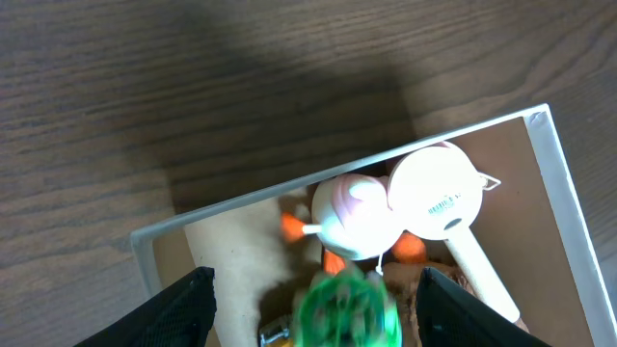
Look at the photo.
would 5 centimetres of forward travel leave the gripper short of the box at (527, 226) yep
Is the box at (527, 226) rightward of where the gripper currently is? yep
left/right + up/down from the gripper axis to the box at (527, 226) right by 11.8 centimetres, down by 2.7 centimetres
